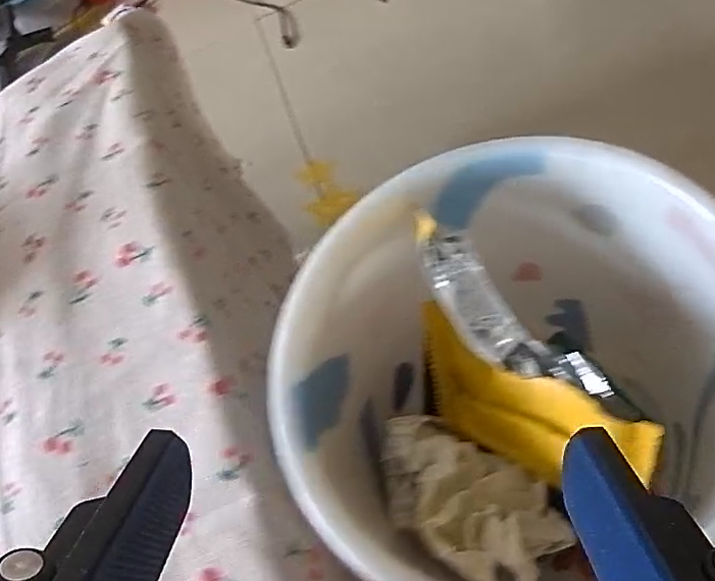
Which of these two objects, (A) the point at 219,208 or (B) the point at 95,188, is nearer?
(B) the point at 95,188

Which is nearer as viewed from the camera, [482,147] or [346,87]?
[482,147]

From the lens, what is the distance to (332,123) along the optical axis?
0.711 m

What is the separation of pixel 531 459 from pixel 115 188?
232 mm

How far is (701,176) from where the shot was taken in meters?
0.540

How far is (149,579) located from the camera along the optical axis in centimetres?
8.5

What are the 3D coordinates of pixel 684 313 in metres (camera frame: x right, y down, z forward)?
(0.146, 0.011, 0.254)

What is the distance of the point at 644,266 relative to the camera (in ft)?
0.870

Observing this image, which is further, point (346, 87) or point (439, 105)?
point (346, 87)

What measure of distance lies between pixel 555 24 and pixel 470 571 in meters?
0.670

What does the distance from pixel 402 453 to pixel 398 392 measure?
4.8 cm

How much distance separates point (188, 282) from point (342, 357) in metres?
0.071

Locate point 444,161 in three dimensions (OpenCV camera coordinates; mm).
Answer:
(35, -53, 252)

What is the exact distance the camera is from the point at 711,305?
0.228 meters

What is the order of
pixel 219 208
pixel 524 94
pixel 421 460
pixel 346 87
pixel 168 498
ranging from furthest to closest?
1. pixel 346 87
2. pixel 524 94
3. pixel 219 208
4. pixel 421 460
5. pixel 168 498

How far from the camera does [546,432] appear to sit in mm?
215

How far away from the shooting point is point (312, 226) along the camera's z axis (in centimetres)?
64.9

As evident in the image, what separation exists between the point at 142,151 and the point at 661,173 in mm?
246

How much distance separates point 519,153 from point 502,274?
8.6 cm

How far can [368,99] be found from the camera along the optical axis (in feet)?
2.334

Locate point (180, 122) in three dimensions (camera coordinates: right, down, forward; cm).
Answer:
(-10.6, -9.9, 35.4)

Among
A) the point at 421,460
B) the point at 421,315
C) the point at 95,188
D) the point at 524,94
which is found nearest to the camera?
the point at 421,460

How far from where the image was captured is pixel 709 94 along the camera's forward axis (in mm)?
579
